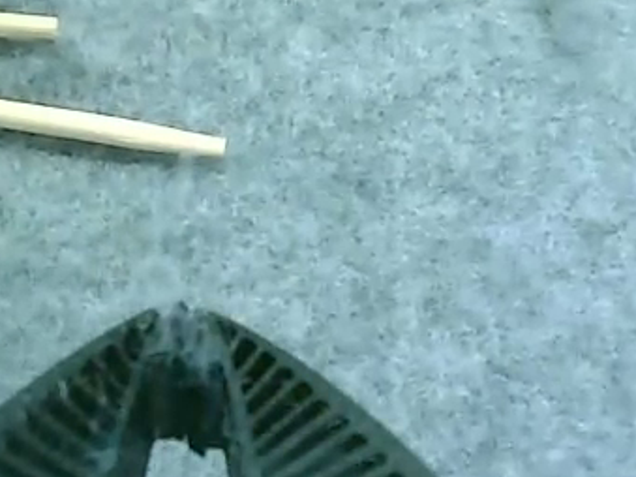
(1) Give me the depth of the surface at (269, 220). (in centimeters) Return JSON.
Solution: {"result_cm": 17.0}
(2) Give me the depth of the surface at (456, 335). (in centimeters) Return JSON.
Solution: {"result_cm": 17.0}
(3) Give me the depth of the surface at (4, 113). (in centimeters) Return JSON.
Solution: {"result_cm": 16.2}
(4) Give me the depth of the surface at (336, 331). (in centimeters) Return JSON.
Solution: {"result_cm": 16.6}
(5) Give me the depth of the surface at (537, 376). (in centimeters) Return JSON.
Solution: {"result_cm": 17.0}
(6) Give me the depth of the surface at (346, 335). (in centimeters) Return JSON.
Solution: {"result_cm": 16.6}
